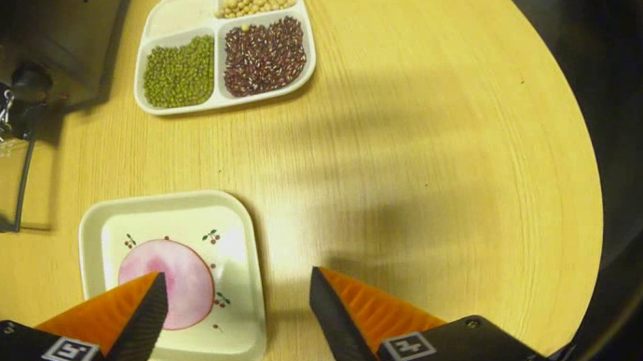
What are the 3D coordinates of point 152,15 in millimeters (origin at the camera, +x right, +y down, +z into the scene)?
(-162, -194, 224)

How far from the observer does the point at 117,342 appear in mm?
69

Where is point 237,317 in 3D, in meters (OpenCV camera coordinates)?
(-0.053, 0.116, 0.192)

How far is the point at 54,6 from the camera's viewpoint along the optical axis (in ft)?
0.421

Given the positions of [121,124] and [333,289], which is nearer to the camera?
[333,289]

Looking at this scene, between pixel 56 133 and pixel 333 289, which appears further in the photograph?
pixel 56 133

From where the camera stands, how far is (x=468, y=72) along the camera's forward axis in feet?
0.721

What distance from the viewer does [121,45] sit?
239 millimetres

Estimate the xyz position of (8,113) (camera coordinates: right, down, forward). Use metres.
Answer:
(-0.289, -0.067, 0.156)

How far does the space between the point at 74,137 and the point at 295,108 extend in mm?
229

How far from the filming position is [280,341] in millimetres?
189

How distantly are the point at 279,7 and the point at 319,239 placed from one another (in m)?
0.222

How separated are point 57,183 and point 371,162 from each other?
0.299 m

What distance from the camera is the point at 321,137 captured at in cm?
21.5

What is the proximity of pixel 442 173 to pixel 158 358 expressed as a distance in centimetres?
27.0

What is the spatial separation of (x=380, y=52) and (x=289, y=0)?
0.321 ft

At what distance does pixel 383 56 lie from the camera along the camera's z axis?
225 millimetres

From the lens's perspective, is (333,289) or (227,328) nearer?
(333,289)

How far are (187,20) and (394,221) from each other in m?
0.269

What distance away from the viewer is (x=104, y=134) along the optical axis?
222 mm

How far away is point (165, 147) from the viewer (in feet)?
0.714
